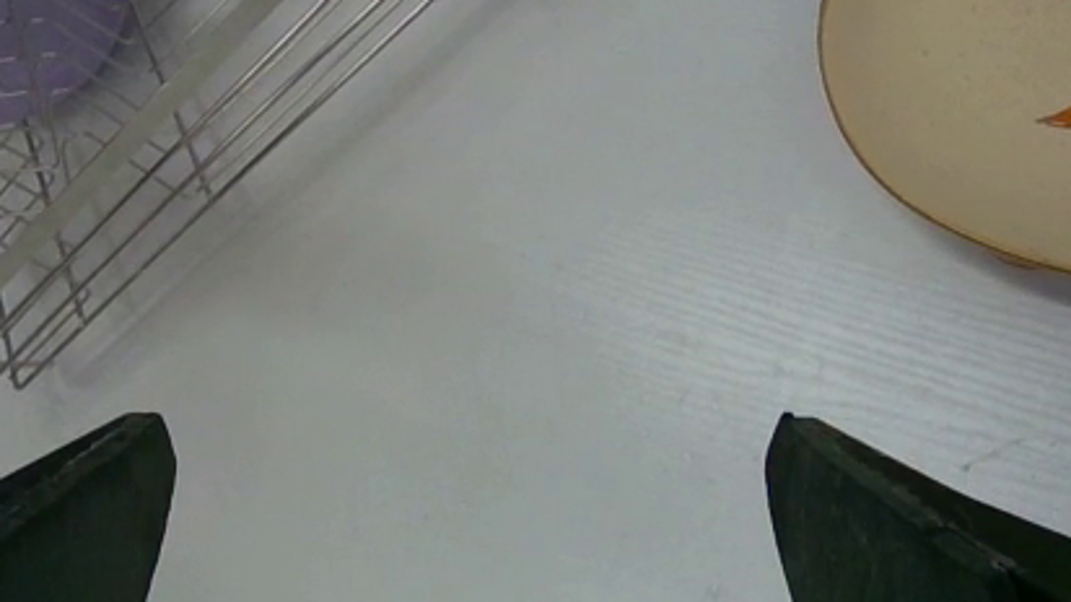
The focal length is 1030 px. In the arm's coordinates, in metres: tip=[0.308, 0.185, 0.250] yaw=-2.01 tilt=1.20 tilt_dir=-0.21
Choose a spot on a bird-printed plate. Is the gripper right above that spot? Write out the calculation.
Bird-printed plate: at (1061, 22)
Where the gripper would land: (843, 517)
Gap right in the image ~ 0.089 m
Gap up in the image ~ 0.151 m
Image right, in the arm's axes = (cos(yaw), sin(yaw)) = (cos(-2.01), sin(-2.01)) = (-0.425, -0.905)
Image up, in the arm's axes = (-sin(yaw), cos(yaw)) = (0.905, -0.425)
Move = gap right * image right + gap up * image up = 0.089 * (-0.425, -0.905) + 0.151 * (0.905, -0.425) = (0.099, -0.145) m
Target = tip + move = (0.308, 0.185) + (0.099, -0.145) = (0.407, 0.040) m
Length of the move = sqrt(0.099**2 + (-0.145)**2) = 0.176 m
Lined up (within 0.02 m)? 0.176 >= 0.02, so no
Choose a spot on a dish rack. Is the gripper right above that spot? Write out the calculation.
Dish rack: at (226, 45)
Where the gripper would land: (843, 517)
Gap right in the image ~ -0.202 m
Gap up in the image ~ 0.191 m
Image right, in the arm's axes = (cos(yaw), sin(yaw)) = (cos(-2.01), sin(-2.01)) = (-0.425, -0.905)
Image up, in the arm's axes = (-sin(yaw), cos(yaw)) = (0.905, -0.425)
Move = gap right * image right + gap up * image up = -0.202 * (-0.425, -0.905) + 0.191 * (0.905, -0.425) = (0.259, 0.102) m
Target = tip + move = (0.308, 0.185) + (0.259, 0.102) = (0.567, 0.287) m
Length of the move = sqrt(0.259**2 + 0.102**2) = 0.278 m
Lined up (within 0.02 m)? 0.278 >= 0.02, so no
